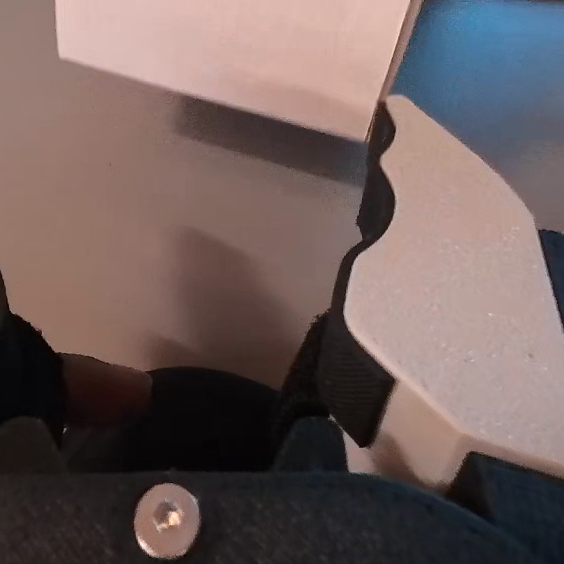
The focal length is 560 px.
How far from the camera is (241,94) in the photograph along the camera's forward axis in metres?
0.162

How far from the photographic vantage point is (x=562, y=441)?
0.236ft

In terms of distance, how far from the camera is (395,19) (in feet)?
0.451

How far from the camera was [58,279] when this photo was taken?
0.192 meters

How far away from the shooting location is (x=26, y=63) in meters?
0.234

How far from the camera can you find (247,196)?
0.215 meters

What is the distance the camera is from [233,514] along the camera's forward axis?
57 millimetres

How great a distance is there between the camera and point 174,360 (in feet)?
0.612

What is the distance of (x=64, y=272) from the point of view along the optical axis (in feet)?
0.634
